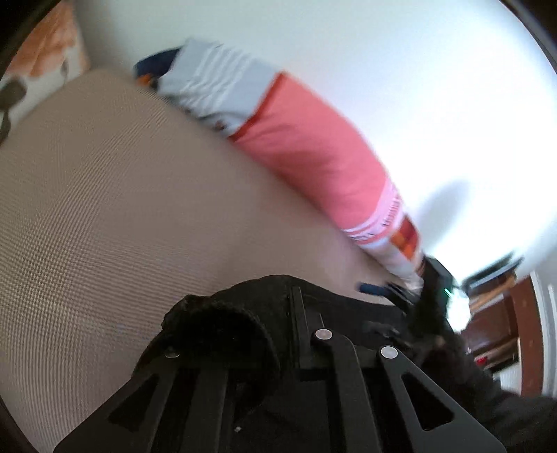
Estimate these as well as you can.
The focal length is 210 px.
point (x=191, y=140) camera distance:
244 mm.
measured depth of point (x=145, y=247):
156 mm.
point (x=269, y=164) distance from lens:
351 mm.
depth order point (x=438, y=243) vs point (x=228, y=105) - farther:
Point (x=438, y=243).
point (x=144, y=315) depth from viewpoint:
133 mm.
camera range to point (x=399, y=132):
366 mm.
point (x=228, y=105) to point (x=144, y=315) straight line:
287 mm.
point (x=269, y=164) / point (x=145, y=247) distance:
253 mm.
